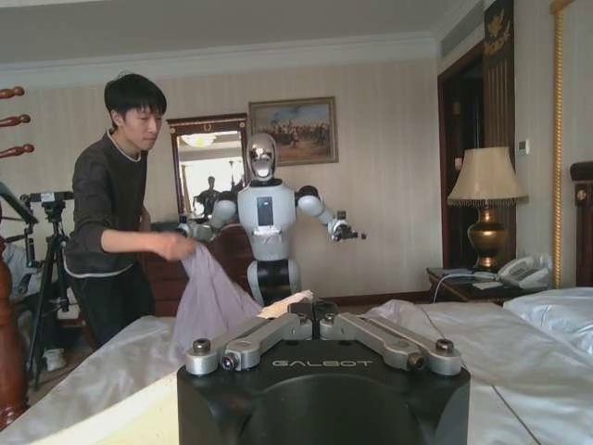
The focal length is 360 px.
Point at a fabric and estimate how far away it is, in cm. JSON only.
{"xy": [107, 180], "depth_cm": 130.6}
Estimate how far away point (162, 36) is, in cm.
301.7
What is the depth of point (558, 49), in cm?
180.3
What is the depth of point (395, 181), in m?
3.463
